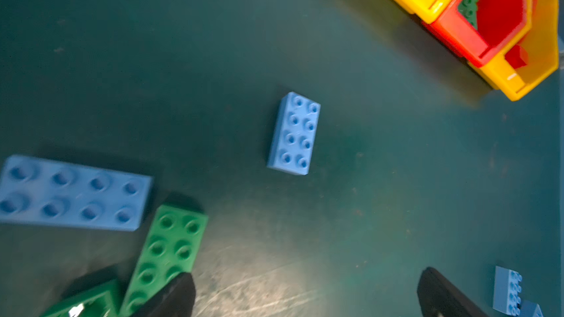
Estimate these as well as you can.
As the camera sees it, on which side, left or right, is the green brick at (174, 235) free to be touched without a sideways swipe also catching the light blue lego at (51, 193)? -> right
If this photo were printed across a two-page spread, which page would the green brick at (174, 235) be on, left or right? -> left
